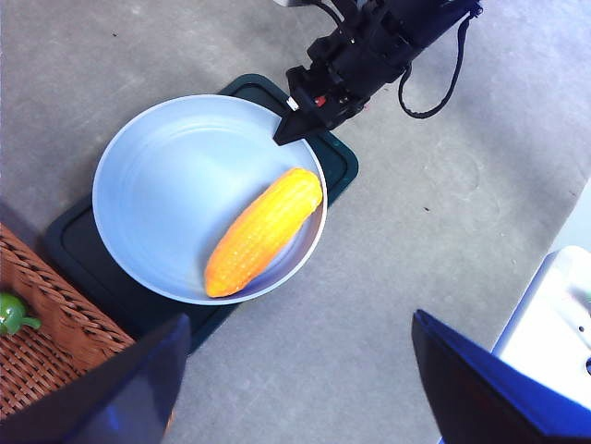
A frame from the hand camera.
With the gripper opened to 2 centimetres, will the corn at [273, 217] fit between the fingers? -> no
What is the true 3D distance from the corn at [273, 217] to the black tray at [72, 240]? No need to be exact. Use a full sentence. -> The Euclidean distance from the corn at [273, 217] to the black tray at [72, 240] measures 17 centimetres.
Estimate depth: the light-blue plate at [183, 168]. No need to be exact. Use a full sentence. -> The estimated depth of the light-blue plate at [183, 168] from the camera is 40 centimetres.
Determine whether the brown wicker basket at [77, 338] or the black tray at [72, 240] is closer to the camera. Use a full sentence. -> Of the brown wicker basket at [77, 338] and the black tray at [72, 240], the lower depth value goes to the brown wicker basket.
